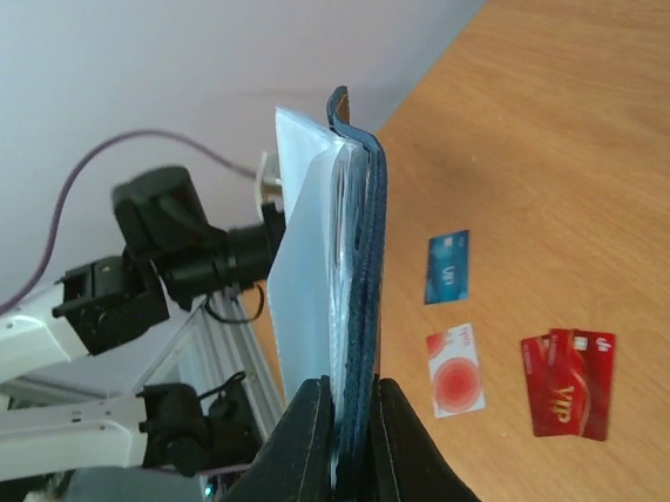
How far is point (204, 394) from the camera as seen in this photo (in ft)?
2.25

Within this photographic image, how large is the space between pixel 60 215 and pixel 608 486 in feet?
2.34

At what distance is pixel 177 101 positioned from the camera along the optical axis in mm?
651

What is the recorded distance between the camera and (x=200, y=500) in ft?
2.06

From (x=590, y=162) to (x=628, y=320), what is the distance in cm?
16.7

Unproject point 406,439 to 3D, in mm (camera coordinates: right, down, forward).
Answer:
(10, 27, 67)

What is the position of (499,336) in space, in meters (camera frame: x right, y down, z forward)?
(0.158, 0.081, 0.440)

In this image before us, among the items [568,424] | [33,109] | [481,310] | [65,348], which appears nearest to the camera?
[568,424]

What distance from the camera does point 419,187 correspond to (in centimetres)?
60.2

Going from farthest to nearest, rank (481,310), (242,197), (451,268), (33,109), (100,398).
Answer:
(100,398) > (242,197) > (33,109) > (451,268) > (481,310)

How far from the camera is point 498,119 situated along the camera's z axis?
55.9 centimetres

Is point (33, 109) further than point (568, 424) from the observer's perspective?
Yes

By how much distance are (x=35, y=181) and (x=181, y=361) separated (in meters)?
0.37

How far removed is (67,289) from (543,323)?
0.43 metres

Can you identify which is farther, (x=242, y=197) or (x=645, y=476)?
(x=242, y=197)

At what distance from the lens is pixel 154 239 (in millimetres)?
396

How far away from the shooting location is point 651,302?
14.28 inches

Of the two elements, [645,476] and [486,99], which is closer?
[645,476]

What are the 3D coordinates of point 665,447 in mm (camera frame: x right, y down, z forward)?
(233, 138, 319)

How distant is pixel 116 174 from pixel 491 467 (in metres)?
0.60

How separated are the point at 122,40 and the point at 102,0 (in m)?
0.05

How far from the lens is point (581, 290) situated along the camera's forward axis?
40.4 centimetres

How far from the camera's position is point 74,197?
0.66 m
